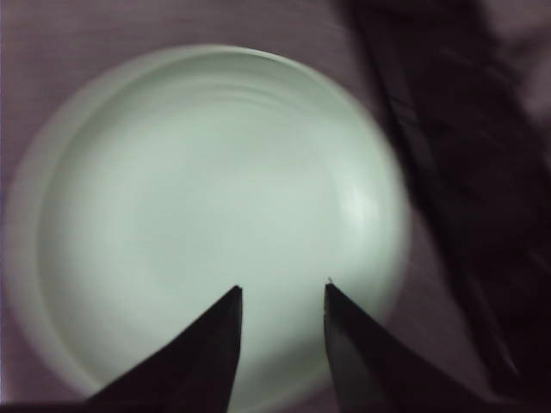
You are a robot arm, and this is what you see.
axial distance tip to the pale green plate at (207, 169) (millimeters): 129
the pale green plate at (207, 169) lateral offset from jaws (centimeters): left: 4.7
